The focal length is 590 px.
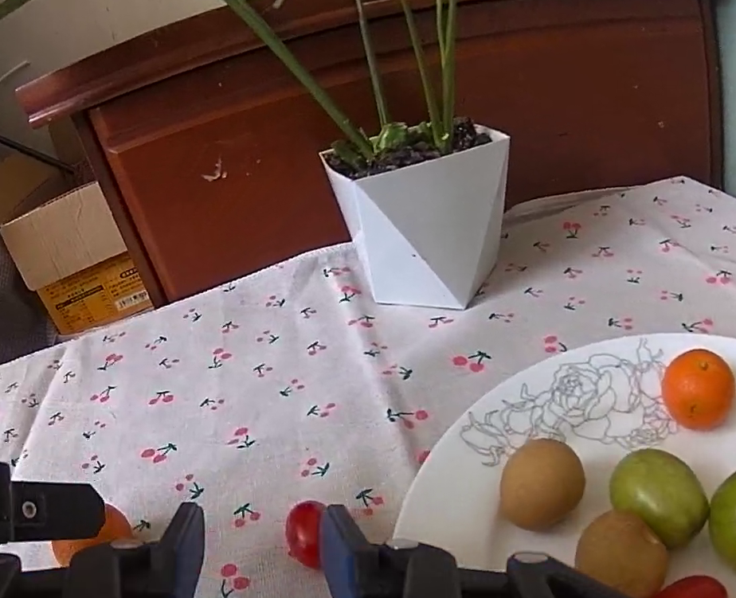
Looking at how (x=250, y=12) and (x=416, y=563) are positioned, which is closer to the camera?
(x=416, y=563)

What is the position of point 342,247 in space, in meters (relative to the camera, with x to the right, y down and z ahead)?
(-0.016, -0.034, 0.387)

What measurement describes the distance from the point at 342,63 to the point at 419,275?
13.3cm

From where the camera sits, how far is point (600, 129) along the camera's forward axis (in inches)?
15.09

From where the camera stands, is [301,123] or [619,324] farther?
[301,123]

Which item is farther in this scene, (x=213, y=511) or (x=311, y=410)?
(x=311, y=410)

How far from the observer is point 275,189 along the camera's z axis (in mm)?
366

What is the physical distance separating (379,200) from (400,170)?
0.057 ft

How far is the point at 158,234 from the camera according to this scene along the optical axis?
1.197ft

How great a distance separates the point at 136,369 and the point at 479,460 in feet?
0.703

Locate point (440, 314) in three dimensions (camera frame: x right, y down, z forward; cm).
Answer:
(3.9, 0.8, 31.9)

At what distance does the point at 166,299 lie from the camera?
1.300ft

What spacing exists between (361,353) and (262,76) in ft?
0.559

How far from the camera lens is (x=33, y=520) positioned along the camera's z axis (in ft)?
0.428

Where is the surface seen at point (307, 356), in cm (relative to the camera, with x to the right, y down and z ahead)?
(-3.1, 3.0, 30.5)

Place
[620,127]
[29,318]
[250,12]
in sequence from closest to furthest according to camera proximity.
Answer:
[250,12] < [620,127] < [29,318]

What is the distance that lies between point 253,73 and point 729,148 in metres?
0.368

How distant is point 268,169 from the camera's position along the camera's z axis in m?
0.359

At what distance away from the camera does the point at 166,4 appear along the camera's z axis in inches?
25.48

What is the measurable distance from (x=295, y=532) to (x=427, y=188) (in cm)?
17.0

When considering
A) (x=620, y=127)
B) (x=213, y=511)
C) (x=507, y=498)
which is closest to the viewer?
(x=507, y=498)

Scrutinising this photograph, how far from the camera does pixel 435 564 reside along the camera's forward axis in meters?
0.087

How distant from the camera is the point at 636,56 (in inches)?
14.17
